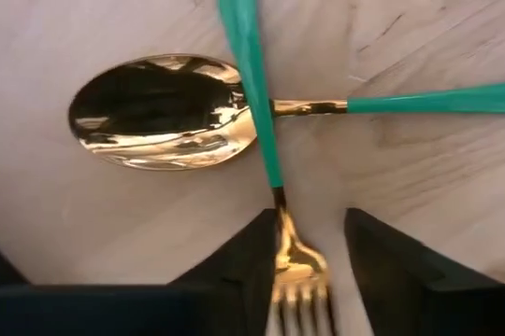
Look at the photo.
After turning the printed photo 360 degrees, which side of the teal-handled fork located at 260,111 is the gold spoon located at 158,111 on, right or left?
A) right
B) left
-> B) left
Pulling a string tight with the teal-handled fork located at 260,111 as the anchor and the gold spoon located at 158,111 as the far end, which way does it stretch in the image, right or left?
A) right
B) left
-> B) left
